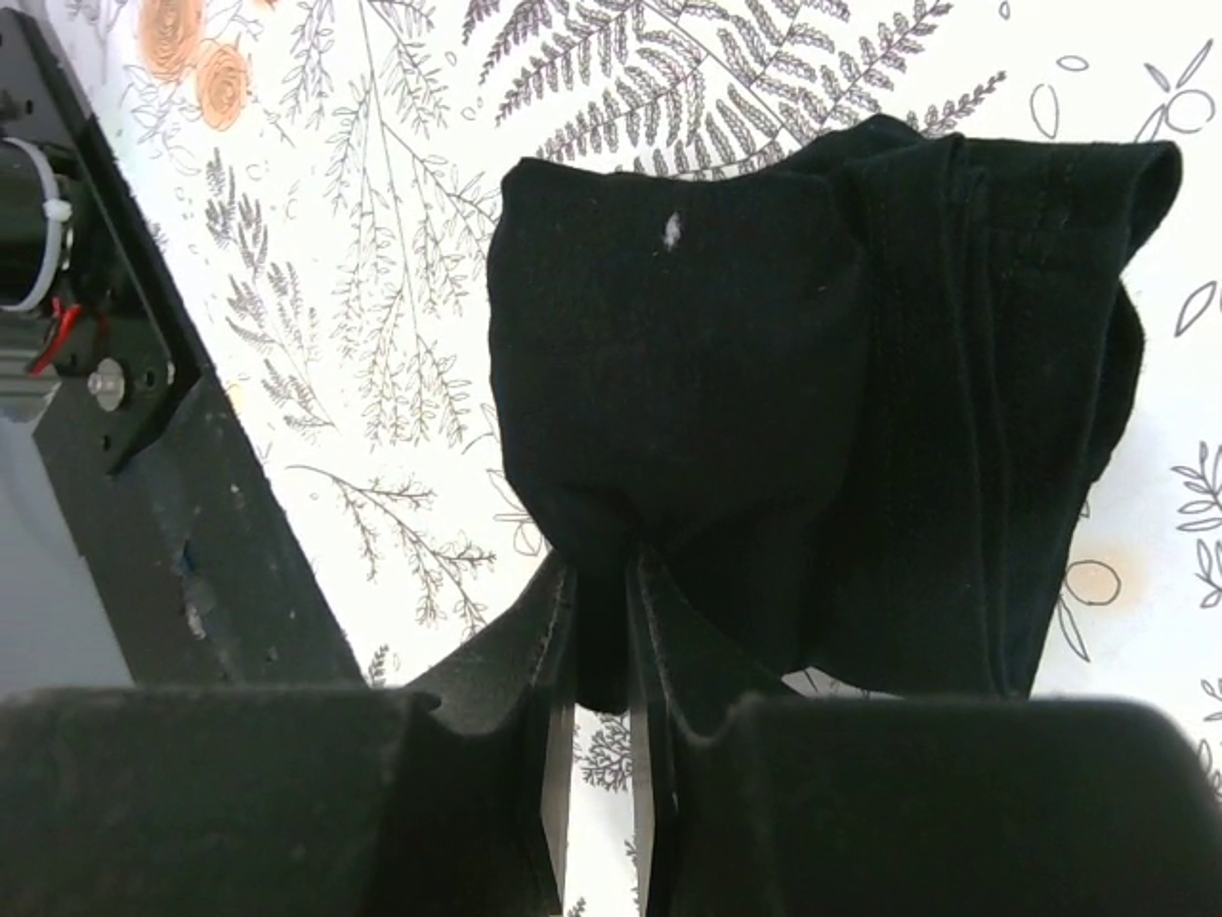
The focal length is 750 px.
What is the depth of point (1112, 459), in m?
0.129
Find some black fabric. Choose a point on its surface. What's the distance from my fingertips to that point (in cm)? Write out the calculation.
Where the fingertips would meet: pixel (604, 563), depth: about 14.9 cm
Black fabric: pixel (846, 392), depth: about 11.9 cm
Ahead = object depth - fingertip depth = 11.9 - 14.9 = -3.0 cm
Right of the fingertips: about 3.9 cm
Down from the fingertips: about -3.1 cm
Distance = sqrt(ahead^2 + right^2 + down^2) = sqrt((-3.0)^2 + 3.9^2 + (-3.1)^2) = 5.8 cm
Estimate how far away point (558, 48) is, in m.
0.181
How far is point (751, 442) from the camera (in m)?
0.121
